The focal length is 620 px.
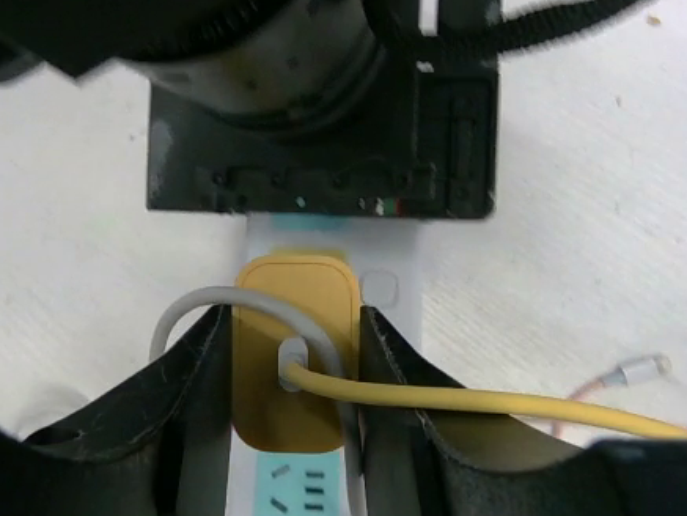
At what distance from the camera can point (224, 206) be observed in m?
0.211

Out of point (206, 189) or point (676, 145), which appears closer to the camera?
point (206, 189)

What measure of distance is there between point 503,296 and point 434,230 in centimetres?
4.4

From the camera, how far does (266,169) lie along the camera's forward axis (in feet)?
0.668

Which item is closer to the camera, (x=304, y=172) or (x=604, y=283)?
(x=304, y=172)

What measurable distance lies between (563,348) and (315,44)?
0.216 meters

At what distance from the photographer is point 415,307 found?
273 mm

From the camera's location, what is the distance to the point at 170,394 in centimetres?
8.7

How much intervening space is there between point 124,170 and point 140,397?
249 mm

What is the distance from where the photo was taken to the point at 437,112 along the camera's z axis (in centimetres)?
20.8

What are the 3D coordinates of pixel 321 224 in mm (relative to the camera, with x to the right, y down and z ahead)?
(-10, -15, 272)

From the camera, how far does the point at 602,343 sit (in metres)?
0.289

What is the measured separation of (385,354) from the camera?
111mm

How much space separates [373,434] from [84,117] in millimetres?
296

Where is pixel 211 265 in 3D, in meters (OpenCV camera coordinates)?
(-0.065, 0.003, 0.301)

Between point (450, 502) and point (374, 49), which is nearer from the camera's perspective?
point (450, 502)

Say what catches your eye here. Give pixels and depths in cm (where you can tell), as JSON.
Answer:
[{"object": "grey cable", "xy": [173, 310]}, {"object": "yellow cable", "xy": [494, 403]}, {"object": "plug", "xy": [293, 277], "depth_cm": 13.7}]

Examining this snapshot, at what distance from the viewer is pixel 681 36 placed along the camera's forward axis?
31.4 centimetres
